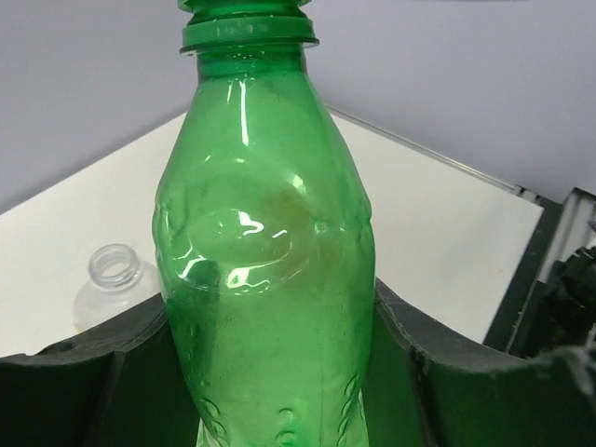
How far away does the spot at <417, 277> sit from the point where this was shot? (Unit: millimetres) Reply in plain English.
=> It's 600 mm away.
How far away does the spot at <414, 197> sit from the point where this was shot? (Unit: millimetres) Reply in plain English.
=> It's 720 mm away.
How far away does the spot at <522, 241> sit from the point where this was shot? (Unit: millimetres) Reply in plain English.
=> It's 663 mm away.
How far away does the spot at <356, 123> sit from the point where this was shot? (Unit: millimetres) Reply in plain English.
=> It's 902 mm away.
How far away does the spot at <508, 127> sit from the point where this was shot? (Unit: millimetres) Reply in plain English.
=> It's 749 mm away.
